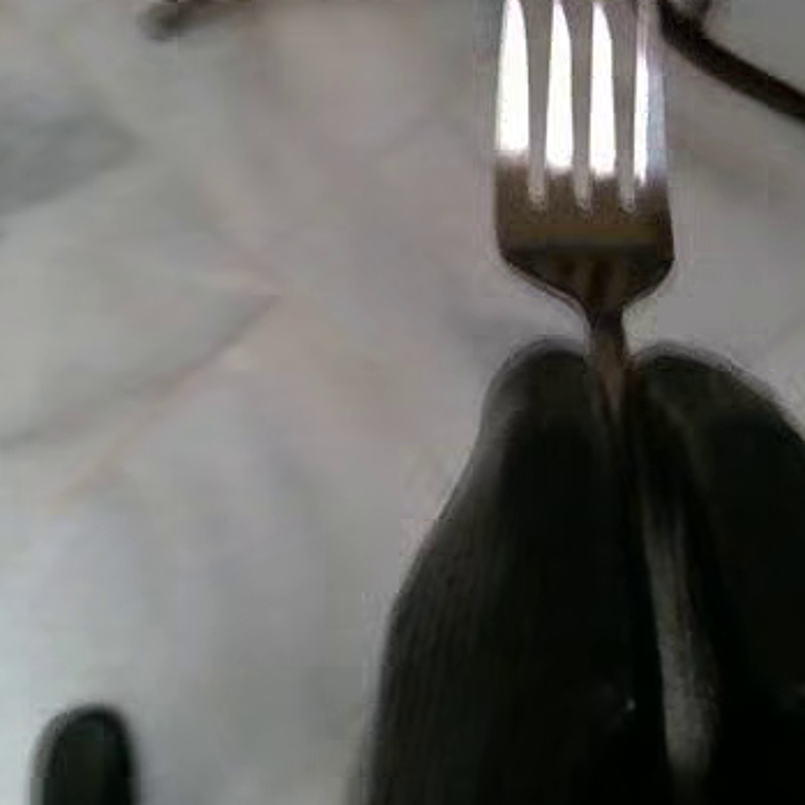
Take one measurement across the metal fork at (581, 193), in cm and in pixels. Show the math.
True size ≈ 2.0 cm
Edges: (497, 193), (665, 193)
Size in the image = 665 − 497 = 168 px
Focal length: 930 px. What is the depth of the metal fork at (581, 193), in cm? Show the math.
Depth = focal length × true size / size in the image = 930 × 2.0 / 168 = 11.1 cm
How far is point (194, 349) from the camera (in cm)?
74.2
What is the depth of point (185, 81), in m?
0.81
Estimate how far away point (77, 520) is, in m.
0.69
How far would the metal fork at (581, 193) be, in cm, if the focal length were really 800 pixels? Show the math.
Depth = focal length × true size / size in the image = 800 × 2.0 / 168 = 9.5 cm
